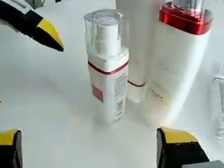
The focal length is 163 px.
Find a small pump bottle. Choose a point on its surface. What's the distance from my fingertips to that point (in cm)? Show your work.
Where the fingertips would meet: pixel (102, 126), depth ≈ 12.8 cm
Small pump bottle: pixel (107, 67), depth ≈ 12.3 cm
Ahead = object depth - fingertip depth = 12.3 - 12.8 = -0.5 cm
Right of the fingertips ≈ 0.3 cm
Down from the fingertips ≈ -5.0 cm
Distance = √(ahead² + right² + down²) = √((-0.5)² + 0.3² + (-5.0)²) = 5.0 cm
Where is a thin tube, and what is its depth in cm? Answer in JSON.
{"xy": [220, 102], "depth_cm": 14.1}
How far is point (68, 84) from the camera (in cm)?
23.8
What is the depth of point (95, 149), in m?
0.15
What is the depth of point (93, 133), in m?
0.17
